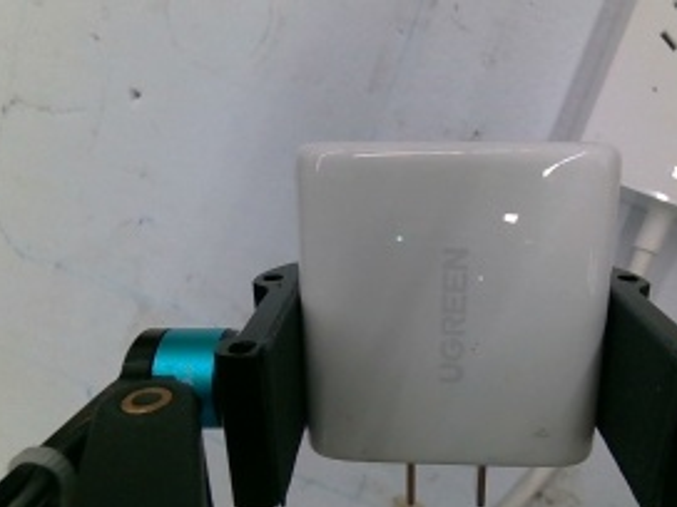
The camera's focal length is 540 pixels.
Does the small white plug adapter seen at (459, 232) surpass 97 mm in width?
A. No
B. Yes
A
